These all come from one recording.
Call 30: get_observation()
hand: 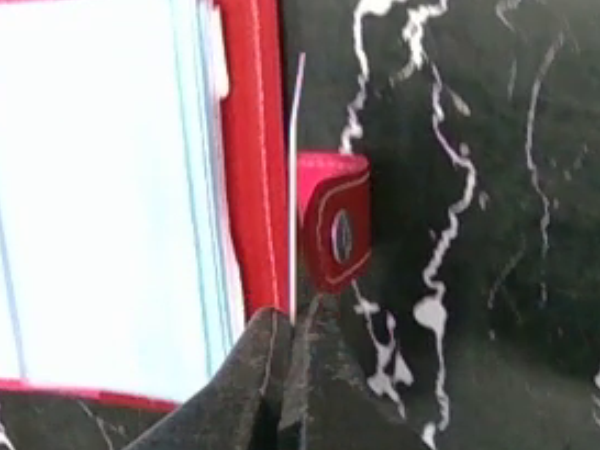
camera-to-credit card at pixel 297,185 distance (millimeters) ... 197
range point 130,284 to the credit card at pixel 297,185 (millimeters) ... 54
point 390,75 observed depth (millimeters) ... 197
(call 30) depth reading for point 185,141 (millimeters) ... 212
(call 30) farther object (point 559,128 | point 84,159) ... point 84,159
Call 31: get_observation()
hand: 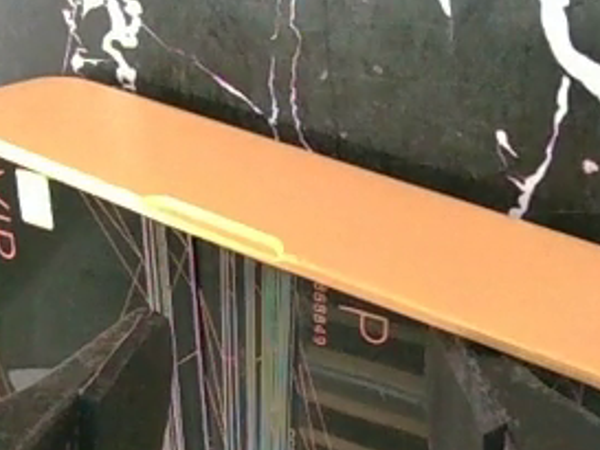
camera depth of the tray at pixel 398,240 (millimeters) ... 141
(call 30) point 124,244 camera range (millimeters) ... 225
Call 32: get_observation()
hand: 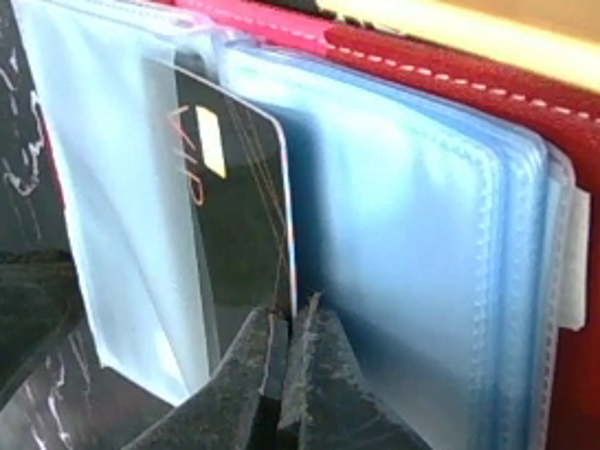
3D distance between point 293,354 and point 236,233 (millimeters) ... 46
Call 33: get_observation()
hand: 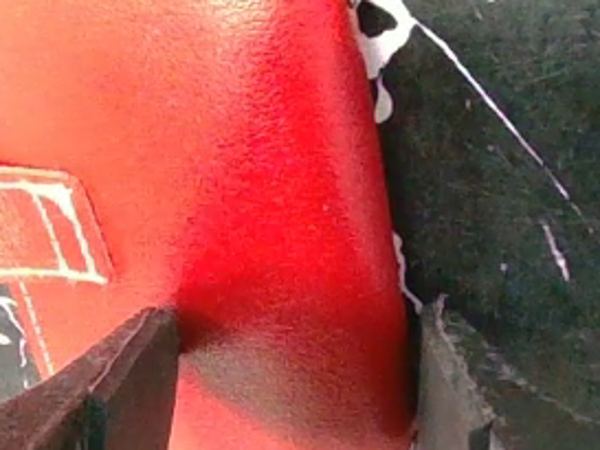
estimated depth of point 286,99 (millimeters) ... 121
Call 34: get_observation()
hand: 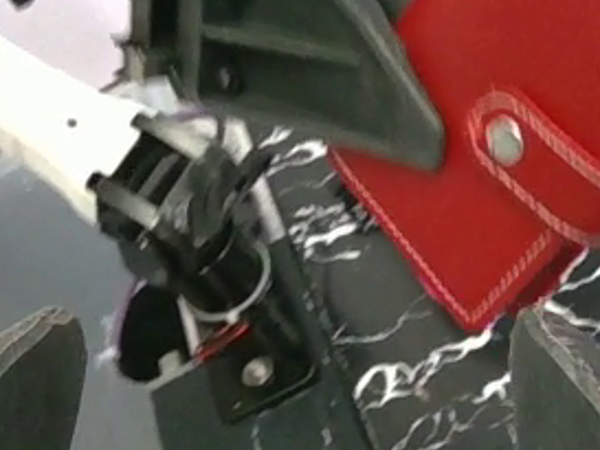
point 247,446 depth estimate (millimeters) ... 587
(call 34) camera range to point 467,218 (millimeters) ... 246
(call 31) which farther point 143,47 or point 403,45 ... point 143,47
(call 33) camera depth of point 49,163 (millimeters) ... 146
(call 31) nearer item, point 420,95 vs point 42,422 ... point 42,422
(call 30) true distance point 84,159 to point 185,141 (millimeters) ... 28
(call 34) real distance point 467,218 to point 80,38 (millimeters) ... 619
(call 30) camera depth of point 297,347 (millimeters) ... 122
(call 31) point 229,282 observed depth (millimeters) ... 174
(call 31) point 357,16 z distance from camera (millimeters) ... 163
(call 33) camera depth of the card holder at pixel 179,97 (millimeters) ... 127
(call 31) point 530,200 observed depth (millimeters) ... 157
